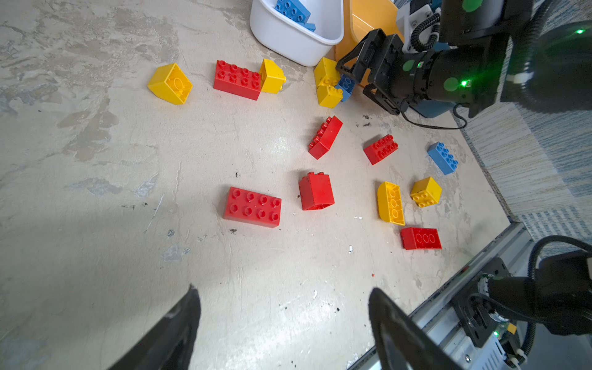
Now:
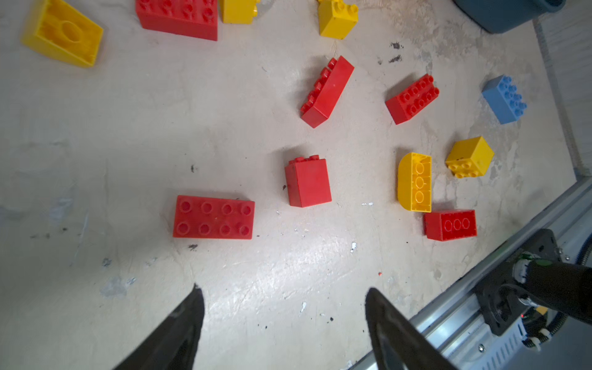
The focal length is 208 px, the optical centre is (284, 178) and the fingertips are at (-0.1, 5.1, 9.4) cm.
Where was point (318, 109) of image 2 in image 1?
[322, 144]
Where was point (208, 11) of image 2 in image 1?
[256, 83]
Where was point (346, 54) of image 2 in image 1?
[336, 116]
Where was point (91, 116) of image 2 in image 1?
[176, 133]
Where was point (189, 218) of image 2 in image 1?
[238, 202]
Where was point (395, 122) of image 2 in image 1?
[371, 163]
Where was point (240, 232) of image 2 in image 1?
[272, 218]
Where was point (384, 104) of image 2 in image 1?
[363, 151]
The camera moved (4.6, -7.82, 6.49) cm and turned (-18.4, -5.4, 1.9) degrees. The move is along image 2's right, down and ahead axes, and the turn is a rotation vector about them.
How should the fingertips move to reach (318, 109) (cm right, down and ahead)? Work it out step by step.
Match in image 1: (322, 144)
Lens distortion: small
Corrected for the turn = (322, 144) rotated by (18.4, 5.4, -1.9) degrees = (346, 65)
Parallax in y = 65 - 109 = -44 px
Pixels from centre = 65 - 178 = -113 px
Depth = (focal length × move down - pixels from centre × move ahead) / parallax = (208 × (-7.82) - (-113) × 6.49) / (-44) = (-1626.56 - (-733.37)) / (-44) = -893.19 / (-44) = 20.3 cm
Right of the camera ≈ 3.3 cm
Down from the camera ≈ -6.3 cm
From the fingertips = (right, down, depth) - fingertips = (3.3, -6.3, 20.3) - (-0.1, 5.1, 9.4) = (3.4, -11.4, 10.9) cm
Is that point where the fingertips would close? no
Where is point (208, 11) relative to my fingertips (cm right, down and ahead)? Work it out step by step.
Match in image 1: (256, 83)
Lens distortion: small
Corrected for the turn = (256, 83) rotated by (18.4, 5.4, -1.9) degrees = (267, -13)
Parallax in x = 267 - 208 = 59 px
Pixels from centre = 267 - 284 = -17 px
Depth = (focal length × move right - pixels from centre × move ahead) / parallax = (208 × 4.6 - (-17) × 6.49) / 59 = (956.8 - (-110.33)) / 59 = 1067.13 / 59 = 18.1 cm
Right of the camera ≈ -6.6 cm
Down from the camera ≈ -13.6 cm
From the fingertips = (right, down, depth) - fingertips = (-6.6, -13.6, 18.1) - (-0.1, 5.1, 9.4) = (-6.5, -18.7, 8.7) cm
Is that point where the fingertips would close? no
